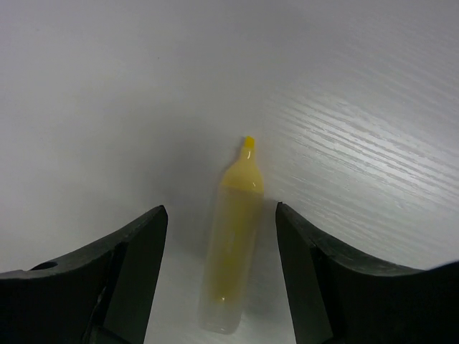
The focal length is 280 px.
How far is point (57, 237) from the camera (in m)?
0.162
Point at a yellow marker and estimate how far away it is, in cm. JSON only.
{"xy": [239, 202], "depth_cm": 14.2}
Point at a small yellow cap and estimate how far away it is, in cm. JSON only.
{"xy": [249, 143], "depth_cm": 14.2}
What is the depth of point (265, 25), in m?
0.139
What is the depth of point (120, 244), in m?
0.092
